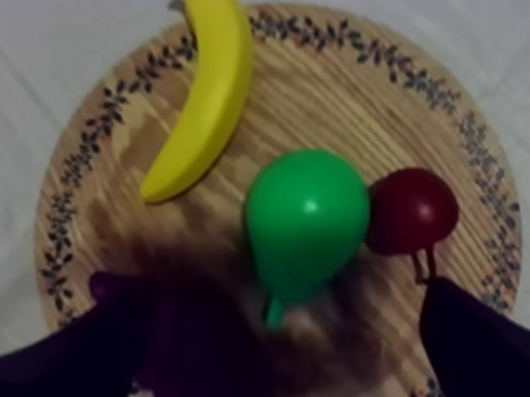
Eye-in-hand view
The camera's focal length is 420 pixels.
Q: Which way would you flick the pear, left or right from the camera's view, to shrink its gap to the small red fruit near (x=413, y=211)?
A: Right
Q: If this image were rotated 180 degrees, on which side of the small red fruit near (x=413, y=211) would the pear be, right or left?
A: Right
